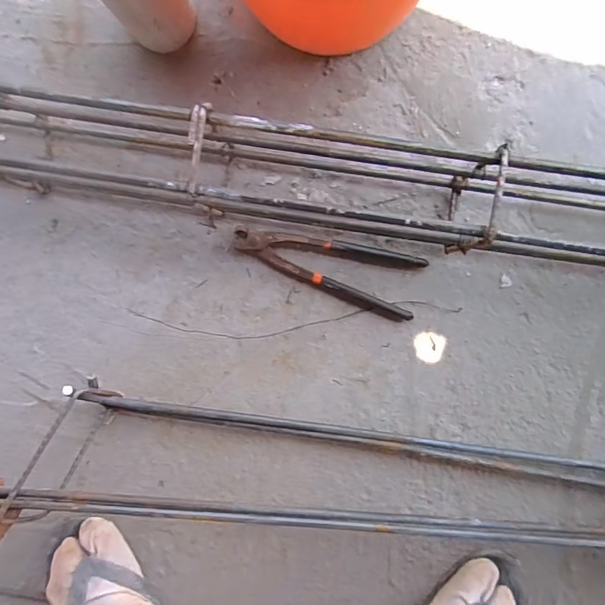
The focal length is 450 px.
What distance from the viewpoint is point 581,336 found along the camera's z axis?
53.6 centimetres

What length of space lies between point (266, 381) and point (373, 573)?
278mm

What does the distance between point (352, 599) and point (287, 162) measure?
54.1 cm

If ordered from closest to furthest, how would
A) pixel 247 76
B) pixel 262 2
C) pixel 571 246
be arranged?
pixel 571 246 → pixel 262 2 → pixel 247 76

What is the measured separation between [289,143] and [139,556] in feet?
1.709

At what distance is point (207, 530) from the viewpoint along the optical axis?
0.554 m

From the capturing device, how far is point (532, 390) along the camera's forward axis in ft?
1.762

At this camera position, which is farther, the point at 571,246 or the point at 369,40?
the point at 369,40

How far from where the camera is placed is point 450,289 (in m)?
0.534

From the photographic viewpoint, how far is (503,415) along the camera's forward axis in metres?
0.539

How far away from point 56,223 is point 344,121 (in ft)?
1.187

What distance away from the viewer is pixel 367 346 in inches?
21.11

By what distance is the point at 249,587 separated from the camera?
55.8 centimetres

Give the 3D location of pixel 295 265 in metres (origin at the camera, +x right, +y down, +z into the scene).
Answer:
(-0.008, -0.044, 0.532)

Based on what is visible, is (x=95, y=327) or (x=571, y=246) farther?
(x=95, y=327)

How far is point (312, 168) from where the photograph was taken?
1.738ft

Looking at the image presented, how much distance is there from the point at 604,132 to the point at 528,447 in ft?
1.223

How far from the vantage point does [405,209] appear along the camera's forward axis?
1.733 ft

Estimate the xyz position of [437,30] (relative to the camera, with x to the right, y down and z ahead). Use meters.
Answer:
(0.151, -0.304, 0.514)

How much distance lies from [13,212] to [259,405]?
0.374m

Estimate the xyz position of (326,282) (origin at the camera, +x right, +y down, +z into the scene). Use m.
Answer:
(0.027, -0.023, 0.520)

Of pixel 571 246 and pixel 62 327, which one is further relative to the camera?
pixel 62 327

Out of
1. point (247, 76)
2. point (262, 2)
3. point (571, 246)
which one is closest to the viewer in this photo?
point (571, 246)
